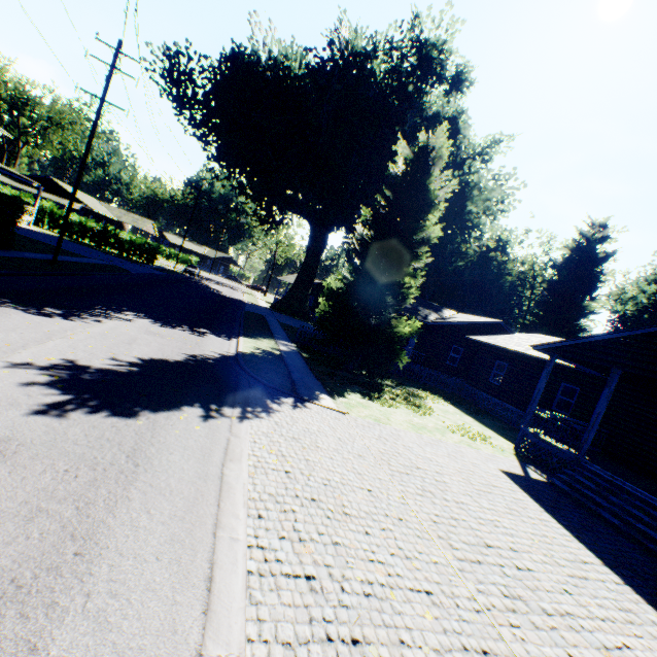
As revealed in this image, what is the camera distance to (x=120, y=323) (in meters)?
11.4

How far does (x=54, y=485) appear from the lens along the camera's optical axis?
151 inches

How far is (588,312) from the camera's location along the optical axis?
134 feet

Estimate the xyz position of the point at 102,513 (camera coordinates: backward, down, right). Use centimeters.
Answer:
(-370, 208, -254)

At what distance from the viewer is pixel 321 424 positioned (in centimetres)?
870

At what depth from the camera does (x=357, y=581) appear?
398 centimetres

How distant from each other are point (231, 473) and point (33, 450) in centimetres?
258

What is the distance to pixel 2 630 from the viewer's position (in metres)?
2.42

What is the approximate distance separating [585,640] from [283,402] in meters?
7.20

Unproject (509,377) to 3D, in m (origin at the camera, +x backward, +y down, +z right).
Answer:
(-21.83, 3.24, 11.97)

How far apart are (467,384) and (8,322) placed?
83.2 feet

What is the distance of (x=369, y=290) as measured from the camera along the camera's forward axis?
1772 cm

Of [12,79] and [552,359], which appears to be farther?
[12,79]

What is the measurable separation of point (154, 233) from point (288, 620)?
80.4m

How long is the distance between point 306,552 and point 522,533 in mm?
5339

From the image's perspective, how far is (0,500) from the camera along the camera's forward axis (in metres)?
3.41

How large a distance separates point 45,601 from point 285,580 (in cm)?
216

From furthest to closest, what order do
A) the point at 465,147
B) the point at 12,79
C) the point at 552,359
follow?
the point at 12,79
the point at 465,147
the point at 552,359

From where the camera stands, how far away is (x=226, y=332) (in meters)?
16.9

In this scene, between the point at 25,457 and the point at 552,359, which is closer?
the point at 25,457

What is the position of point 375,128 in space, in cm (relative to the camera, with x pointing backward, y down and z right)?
(-3200, -1945, 455)

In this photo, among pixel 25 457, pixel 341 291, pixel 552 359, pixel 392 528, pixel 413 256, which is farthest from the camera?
pixel 341 291
